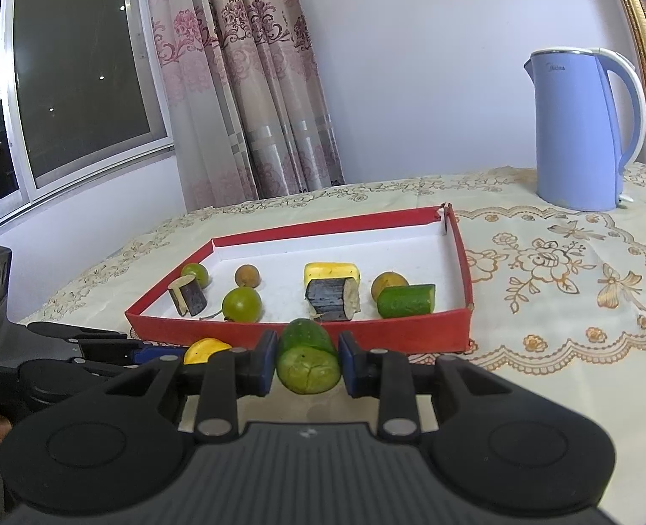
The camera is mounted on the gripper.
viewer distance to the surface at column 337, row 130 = 131.9 cm.
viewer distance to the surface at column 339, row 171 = 136.3 cm.
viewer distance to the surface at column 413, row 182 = 58.9 cm.
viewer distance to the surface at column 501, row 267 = 26.5 cm.
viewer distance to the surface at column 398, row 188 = 56.1 cm.
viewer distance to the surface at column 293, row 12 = 104.5 cm.
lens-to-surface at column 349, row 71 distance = 113.7 cm.
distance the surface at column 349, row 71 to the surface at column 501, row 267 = 118.0 cm.
